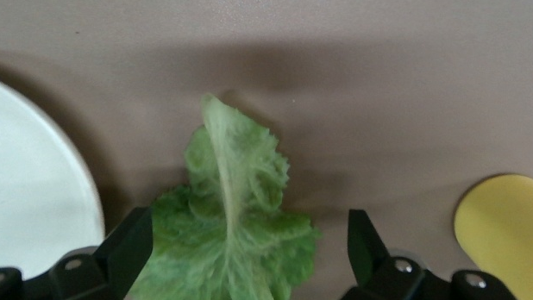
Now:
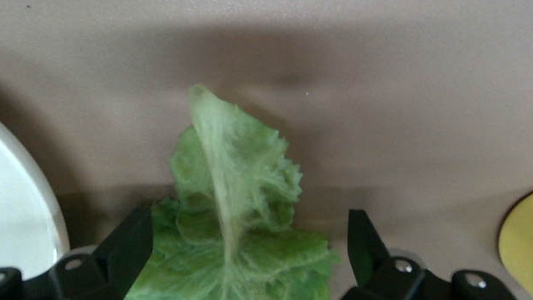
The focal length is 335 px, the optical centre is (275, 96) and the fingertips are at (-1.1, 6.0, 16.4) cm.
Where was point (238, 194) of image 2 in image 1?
[238, 179]
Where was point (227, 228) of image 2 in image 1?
[229, 206]
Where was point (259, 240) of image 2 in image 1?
[255, 218]
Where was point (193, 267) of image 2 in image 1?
[202, 241]
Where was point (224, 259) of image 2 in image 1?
[227, 232]
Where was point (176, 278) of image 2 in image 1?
[188, 249]
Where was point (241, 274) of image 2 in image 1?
[240, 246]
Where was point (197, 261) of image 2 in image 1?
[205, 236]
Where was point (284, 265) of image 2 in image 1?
[274, 238]
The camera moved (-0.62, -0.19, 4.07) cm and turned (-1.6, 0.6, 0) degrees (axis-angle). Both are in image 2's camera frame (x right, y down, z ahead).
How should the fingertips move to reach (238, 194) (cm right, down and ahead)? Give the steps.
In image 1: (238, 179)
Lens distortion: small
Corrected for the turn = (238, 179) rotated by (1.6, -0.6, 0) degrees = (235, 169)
Shift in y = 169 - 194 = -25 px
Pixels from centre = 169 - 96 = 73 px
Depth = (focal length * move down - pixels from centre * move ahead) / shift = (335 * (-0.19) - 73 * 4.07) / (-25) = (-63.65 - 297.11) / (-25) = -360.76 / (-25) = 14.4 cm
Right of the camera = (x - centre x) * depth / focal length = (238 - 275) * 14.4 / 335 = -1.6 cm
Down from the camera = (y - centre y) * depth / focal length = (194 - 96) * 14.4 / 335 = 4.2 cm
Offset = (right, down, depth) - fingertips = (-1.6, 4.2, 14.4) - (-1.1, 6.0, 16.4) = (-0.5, -1.8, -2.0) cm
Between the fingers? no
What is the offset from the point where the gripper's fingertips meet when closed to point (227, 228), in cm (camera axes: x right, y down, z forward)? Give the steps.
In image 1: (229, 206)
Lens distortion: small
Corrected for the turn = (229, 206) rotated by (1.6, -0.6, 0) degrees = (226, 196)
Shift in y = 196 - 228 = -32 px
Pixels from centre = 196 - 96 = 100 px
Depth = (focal length * move down - pixels from centre * move ahead) / shift = (335 * (-0.19) - 100 * 4.07) / (-32) = (-63.65 - 407) / (-32) = -470.65 / (-32) = 14.7 cm
Right of the camera = (x - centre x) * depth / focal length = (227 - 275) * 14.7 / 335 = -2.1 cm
Down from the camera = (y - centre y) * depth / focal length = (228 - 96) * 14.7 / 335 = 5.8 cm
Offset = (right, down, depth) - fingertips = (-2.1, 5.8, 14.7) - (-1.1, 6.0, 16.4) = (-1.0, -0.2, -1.7) cm
Between the fingers? yes
